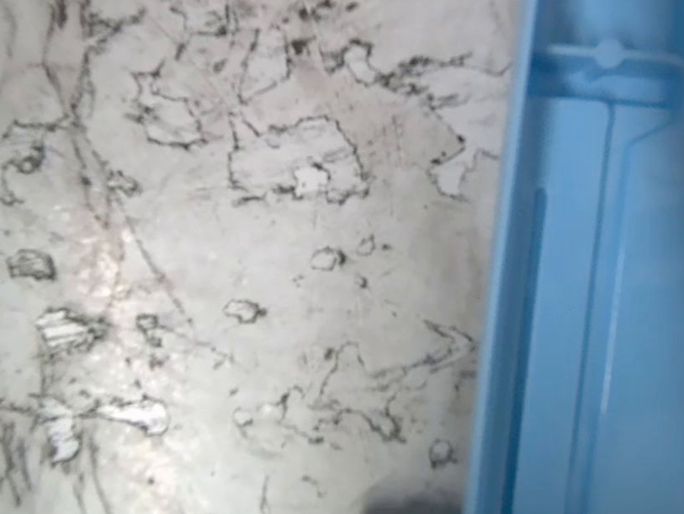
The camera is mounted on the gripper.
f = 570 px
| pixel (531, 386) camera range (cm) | 9.3 |
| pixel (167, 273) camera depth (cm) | 10.2 |
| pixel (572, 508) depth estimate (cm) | 9.4 |
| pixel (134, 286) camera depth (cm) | 10.3 |
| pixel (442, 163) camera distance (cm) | 9.5 |
